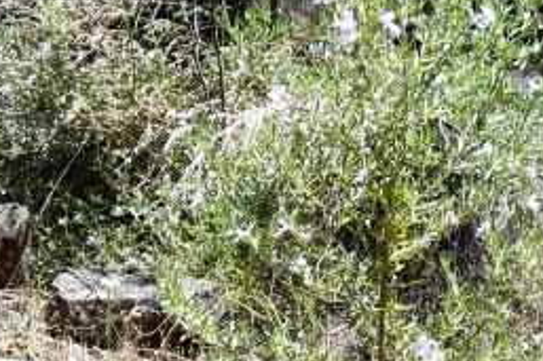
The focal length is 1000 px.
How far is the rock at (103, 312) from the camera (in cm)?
235.5
